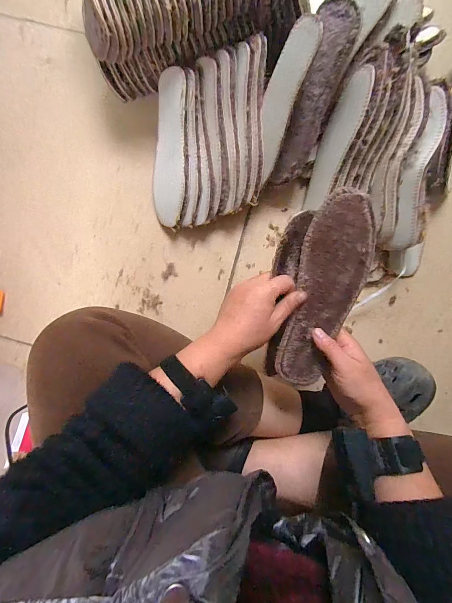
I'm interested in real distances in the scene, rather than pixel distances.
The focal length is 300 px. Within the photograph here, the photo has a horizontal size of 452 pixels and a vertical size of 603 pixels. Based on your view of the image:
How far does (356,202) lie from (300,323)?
0.158m

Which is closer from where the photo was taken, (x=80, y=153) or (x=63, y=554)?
(x=63, y=554)

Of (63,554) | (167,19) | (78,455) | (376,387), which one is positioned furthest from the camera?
(167,19)

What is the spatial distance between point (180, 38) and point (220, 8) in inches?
2.69

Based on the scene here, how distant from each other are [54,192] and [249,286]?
47.4 centimetres

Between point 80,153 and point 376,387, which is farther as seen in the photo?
point 80,153

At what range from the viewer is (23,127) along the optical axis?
0.586m

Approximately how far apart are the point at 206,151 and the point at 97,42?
0.722 feet

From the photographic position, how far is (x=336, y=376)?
350 mm

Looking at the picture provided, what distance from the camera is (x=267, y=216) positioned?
1.800ft

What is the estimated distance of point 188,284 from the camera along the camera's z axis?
22.09 inches

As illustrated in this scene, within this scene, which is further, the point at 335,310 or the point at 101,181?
the point at 101,181

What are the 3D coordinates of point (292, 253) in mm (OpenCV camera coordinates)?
(83, -59, 371)

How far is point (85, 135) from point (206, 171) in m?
0.275

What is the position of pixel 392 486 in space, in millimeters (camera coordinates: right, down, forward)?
(171, 191, 306)

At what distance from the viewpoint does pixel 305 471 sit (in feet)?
1.379

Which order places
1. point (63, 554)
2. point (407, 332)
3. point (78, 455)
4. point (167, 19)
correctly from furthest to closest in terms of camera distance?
point (407, 332) → point (167, 19) → point (78, 455) → point (63, 554)

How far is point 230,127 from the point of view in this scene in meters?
0.485

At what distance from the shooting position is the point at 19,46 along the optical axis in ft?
1.914

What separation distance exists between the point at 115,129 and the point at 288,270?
0.458 metres

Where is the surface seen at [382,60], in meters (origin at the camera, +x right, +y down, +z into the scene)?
(0.209, -0.322, 0.397)

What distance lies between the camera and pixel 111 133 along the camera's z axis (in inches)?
22.60

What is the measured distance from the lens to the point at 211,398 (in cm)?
35.5
